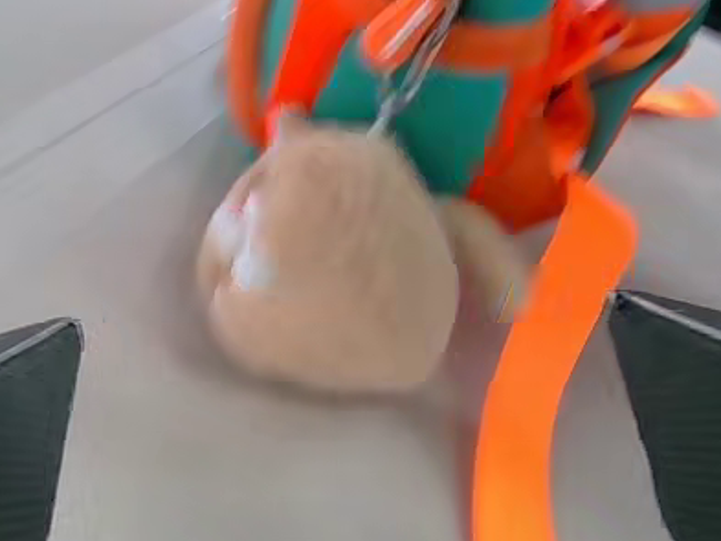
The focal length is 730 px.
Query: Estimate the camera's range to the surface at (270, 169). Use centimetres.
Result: About 18.8 cm from the camera.
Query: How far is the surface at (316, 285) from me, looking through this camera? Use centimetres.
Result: Somewhere near 18.6 cm.
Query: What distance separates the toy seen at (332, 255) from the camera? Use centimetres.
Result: Roughly 18.5 cm.
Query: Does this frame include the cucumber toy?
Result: No.
